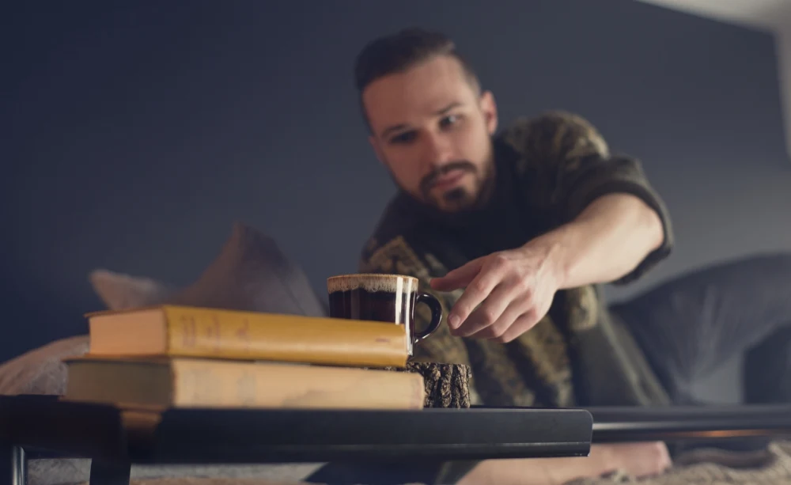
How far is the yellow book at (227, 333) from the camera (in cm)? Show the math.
Opposite edges: (89, 331), (407, 341)
Actual size ≈ 23.5 cm
Size in pixels = √((407 - 89)² + (341 - 331)²) = 318 px
Focal length ≈ 730 px
Distance = focal length · actual size / size in pixels = 730 · 23.5 / 318 = 53.9 cm
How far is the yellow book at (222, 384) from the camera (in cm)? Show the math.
Opposite edges: (67, 382), (424, 386)
Actual size ≈ 25.4 cm
Size in pixels = √((424 - 67)² + (386 - 382)²) = 357 px
Distance = focal length · actual size / size in pixels = 730 · 25.4 / 357 = 51.9 cm
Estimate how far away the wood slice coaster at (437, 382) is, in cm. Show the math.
Opposite edges: (385, 370), (471, 372)
Actual size ≈ 7.7 cm
Size in pixels = √((471 - 385)² + (372 - 370)²) = 86 px
Distance = focal length · actual size / size in pixels = 730 · 7.7 / 86 = 65.4 cm
